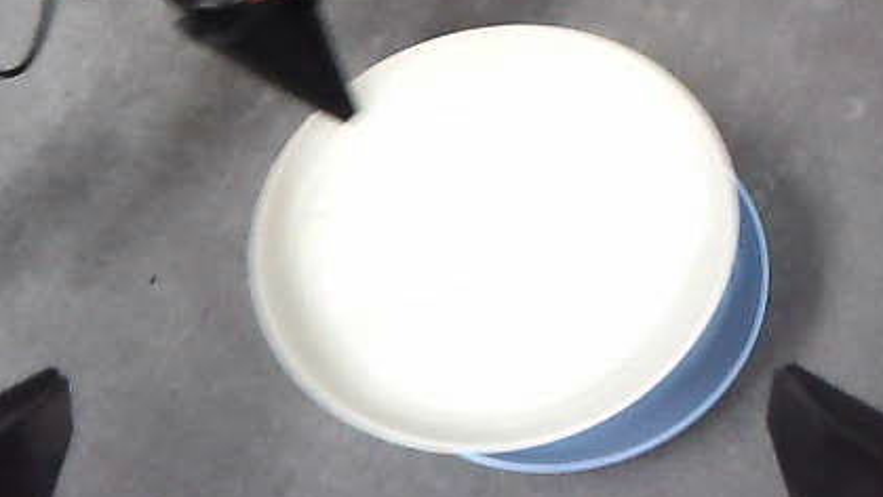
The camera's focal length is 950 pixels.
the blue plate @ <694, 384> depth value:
0.406 m.
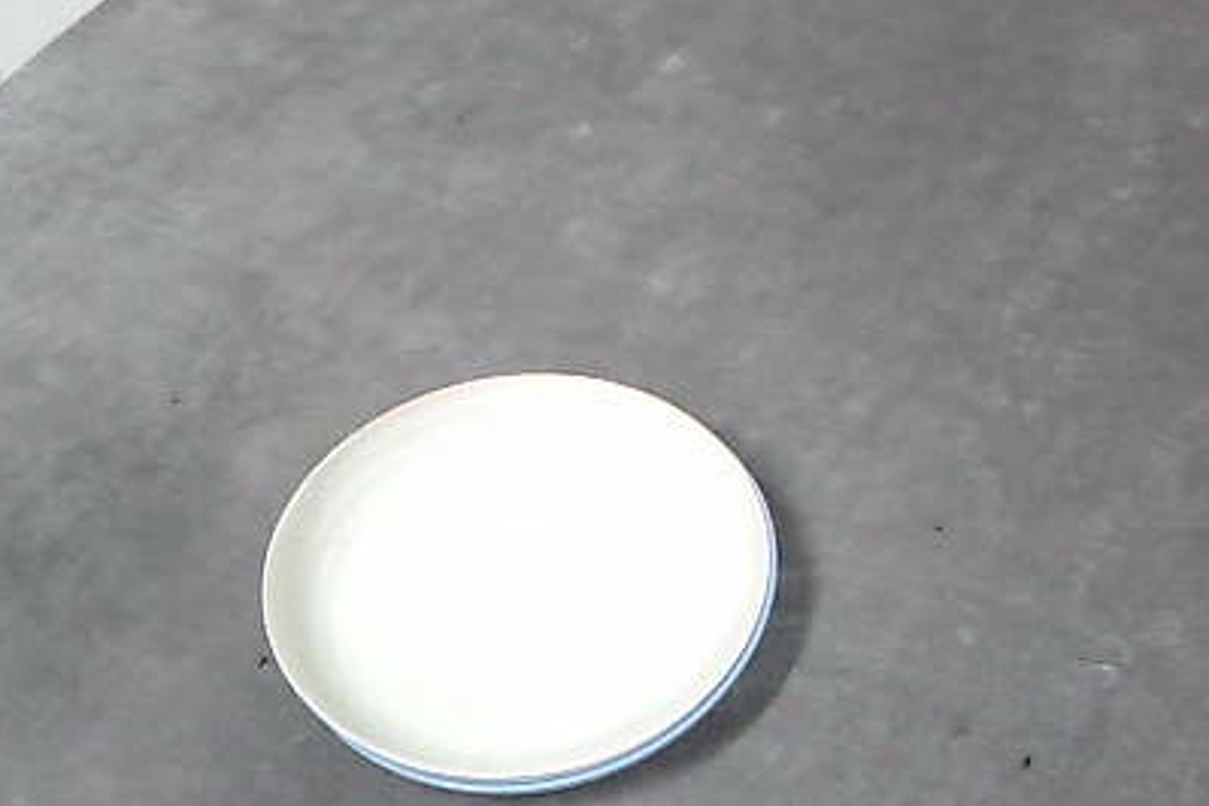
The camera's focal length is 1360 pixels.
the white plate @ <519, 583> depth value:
0.553 m.
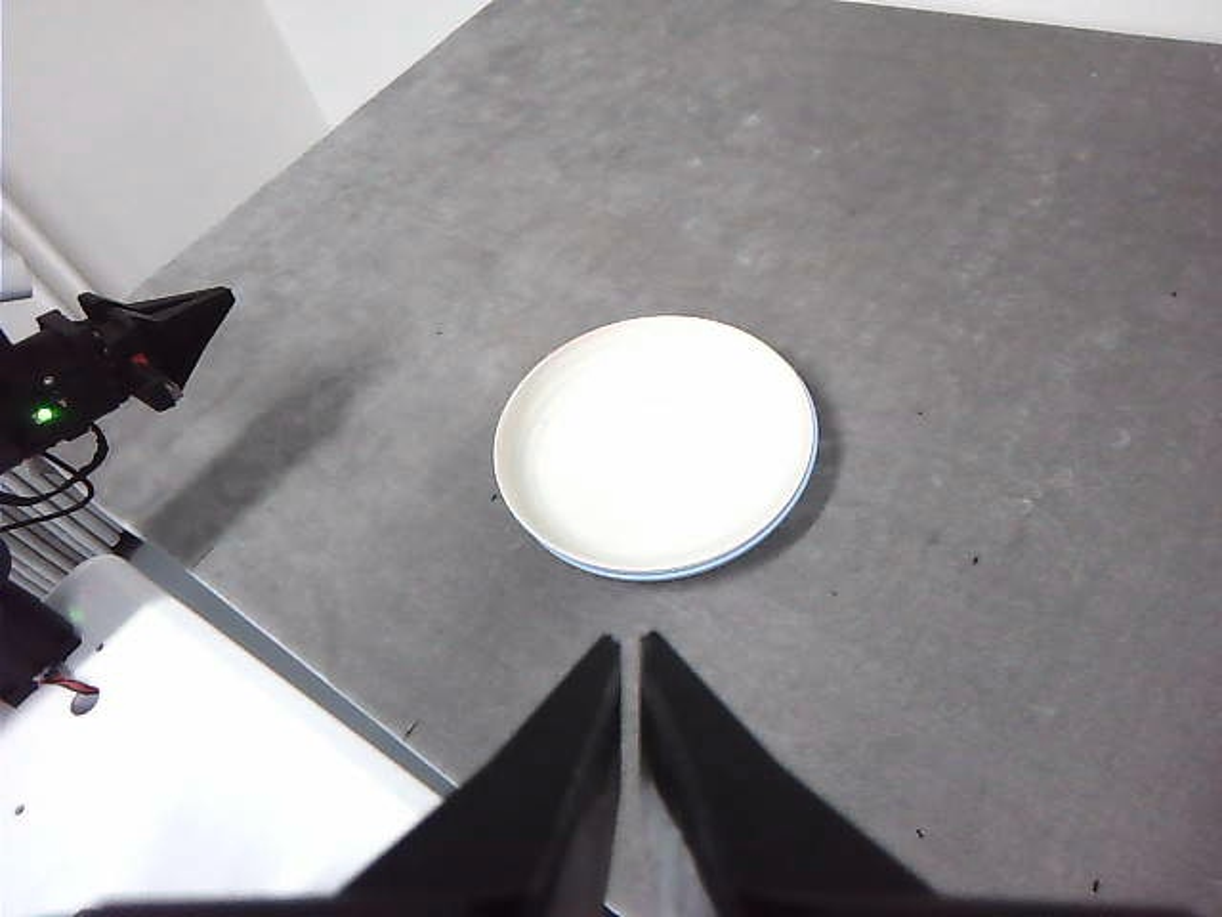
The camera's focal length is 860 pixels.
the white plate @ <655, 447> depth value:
0.552 m.
